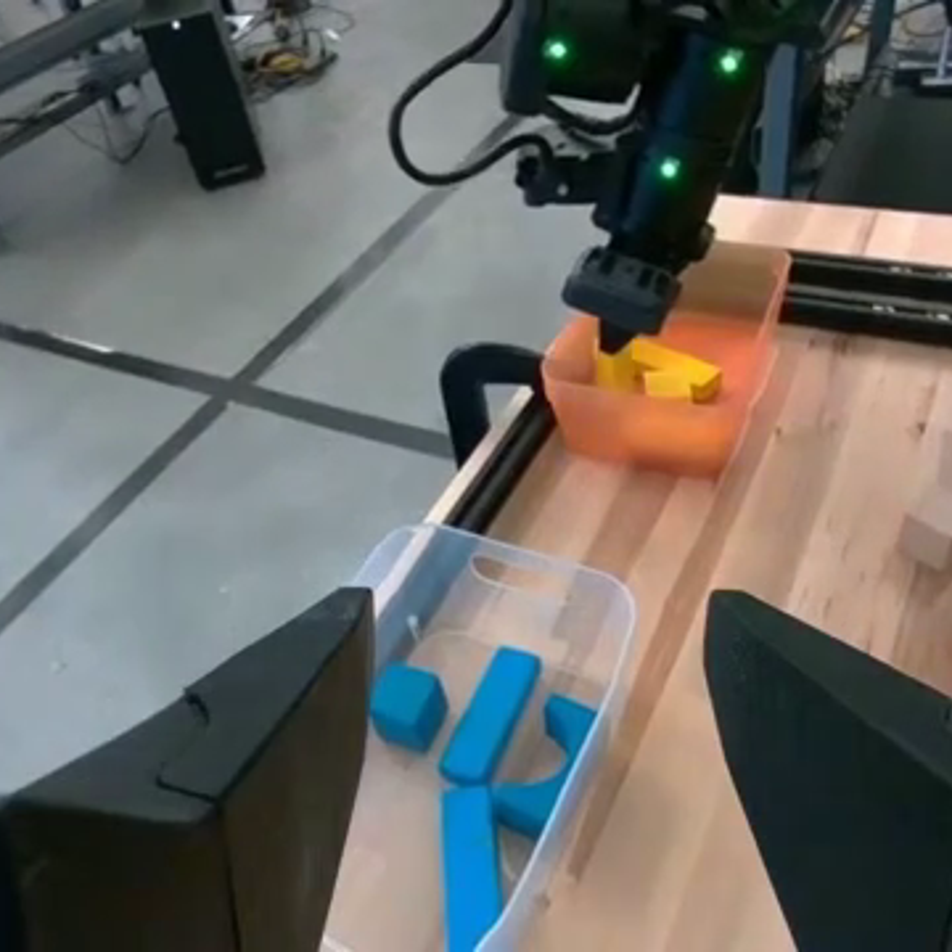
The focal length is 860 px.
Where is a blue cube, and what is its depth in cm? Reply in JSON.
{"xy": [408, 699], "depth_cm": 43.1}
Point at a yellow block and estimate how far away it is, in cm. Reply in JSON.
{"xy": [657, 358], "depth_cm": 62.0}
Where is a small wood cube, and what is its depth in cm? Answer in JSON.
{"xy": [937, 527], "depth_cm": 46.1}
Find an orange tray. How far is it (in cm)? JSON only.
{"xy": [625, 427], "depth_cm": 55.7}
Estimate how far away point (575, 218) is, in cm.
281.2
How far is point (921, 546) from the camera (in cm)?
47.6
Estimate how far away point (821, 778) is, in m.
0.080
